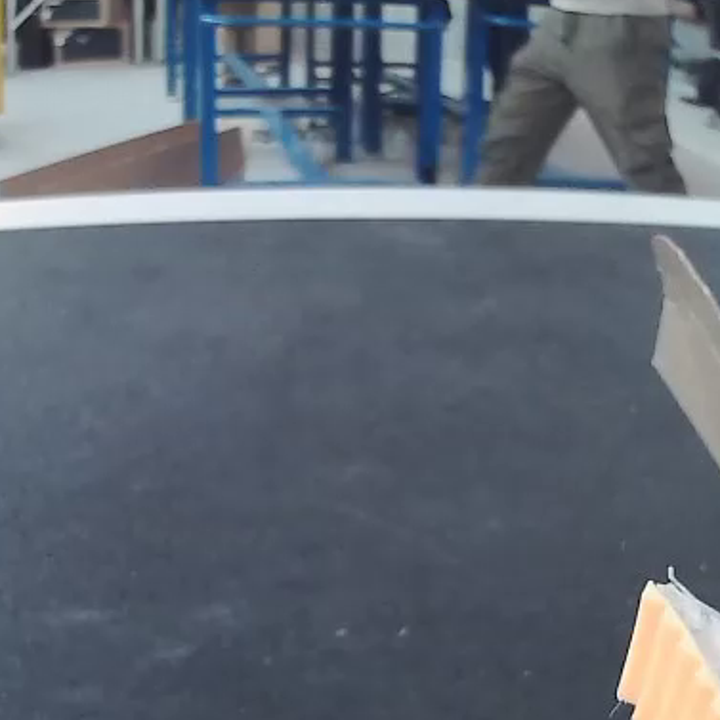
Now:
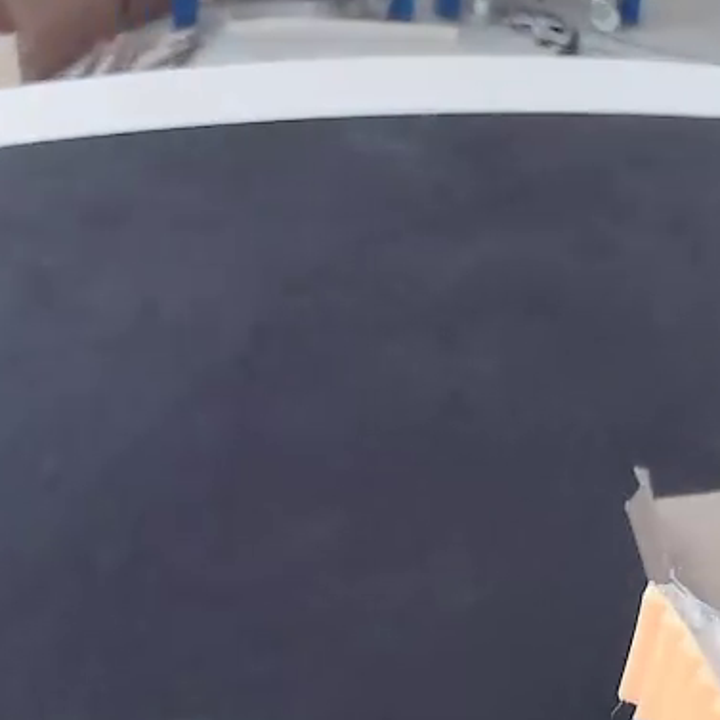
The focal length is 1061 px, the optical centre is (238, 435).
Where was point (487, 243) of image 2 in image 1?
[505, 298]
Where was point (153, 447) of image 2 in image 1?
[184, 414]
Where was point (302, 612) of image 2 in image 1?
[331, 527]
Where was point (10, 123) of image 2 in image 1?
[53, 215]
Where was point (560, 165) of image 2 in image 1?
[573, 253]
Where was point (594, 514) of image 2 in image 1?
[619, 470]
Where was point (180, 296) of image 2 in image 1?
[213, 323]
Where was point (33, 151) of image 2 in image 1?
[75, 232]
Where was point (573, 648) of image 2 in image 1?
[609, 561]
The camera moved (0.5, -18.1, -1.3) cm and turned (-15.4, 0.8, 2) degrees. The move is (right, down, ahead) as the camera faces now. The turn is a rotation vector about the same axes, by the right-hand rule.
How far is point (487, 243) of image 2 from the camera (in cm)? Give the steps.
Same point in image 1: (505, 298)
Lens distortion: too large to triangulate
Depth ≈ 75.9 cm
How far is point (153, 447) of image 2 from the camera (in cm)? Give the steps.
Same point in image 1: (184, 414)
Lens distortion: small
Without the rotation = (184, 414) rotated by (15.4, -0.8, -2) degrees = (161, 122)
Shift in y = 122 - 447 = -325 px
Pixels from centre = 122 - 435 = -313 px
Depth = (focal length * move down - pixels from centre * move ahead) / shift = (1061 * (-18.1) - (-313) * (-1.3)) / (-325) = (-19204.1 - 406.9) / (-325) = -19611 / (-325) = 60.3 cm
